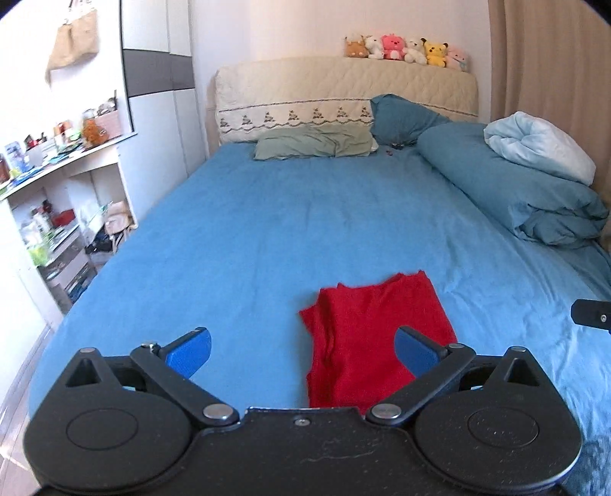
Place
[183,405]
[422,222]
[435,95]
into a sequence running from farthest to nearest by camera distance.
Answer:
[435,95] → [422,222] → [183,405]

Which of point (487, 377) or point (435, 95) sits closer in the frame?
point (487, 377)

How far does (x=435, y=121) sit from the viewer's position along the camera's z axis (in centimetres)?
140.5

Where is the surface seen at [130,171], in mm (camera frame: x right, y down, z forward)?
(-691, -376, 944)

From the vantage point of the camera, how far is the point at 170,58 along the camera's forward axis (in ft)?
3.915

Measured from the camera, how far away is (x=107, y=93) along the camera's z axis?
847mm

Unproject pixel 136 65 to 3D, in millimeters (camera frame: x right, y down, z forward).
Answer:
(-776, -941, 910)

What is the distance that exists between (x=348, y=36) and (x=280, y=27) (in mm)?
448

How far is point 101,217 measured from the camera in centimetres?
103.1

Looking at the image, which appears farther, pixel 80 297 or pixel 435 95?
pixel 435 95

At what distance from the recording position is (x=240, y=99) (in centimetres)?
156.6

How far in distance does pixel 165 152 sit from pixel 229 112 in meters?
0.590

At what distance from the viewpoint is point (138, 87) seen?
95.5 centimetres

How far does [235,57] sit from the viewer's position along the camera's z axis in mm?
1485

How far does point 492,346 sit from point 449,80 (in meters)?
1.800

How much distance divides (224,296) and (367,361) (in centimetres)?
30.4

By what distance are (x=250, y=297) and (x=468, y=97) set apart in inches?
75.75

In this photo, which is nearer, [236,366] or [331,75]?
[236,366]

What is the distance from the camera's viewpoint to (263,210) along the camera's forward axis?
0.867m

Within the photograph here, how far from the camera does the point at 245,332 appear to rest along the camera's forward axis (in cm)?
47.2

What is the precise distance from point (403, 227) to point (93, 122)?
3.996 ft

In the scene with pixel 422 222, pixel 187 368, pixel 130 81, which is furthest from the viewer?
pixel 130 81

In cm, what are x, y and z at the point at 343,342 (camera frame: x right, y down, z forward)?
(6.5, 12.1, 42.9)
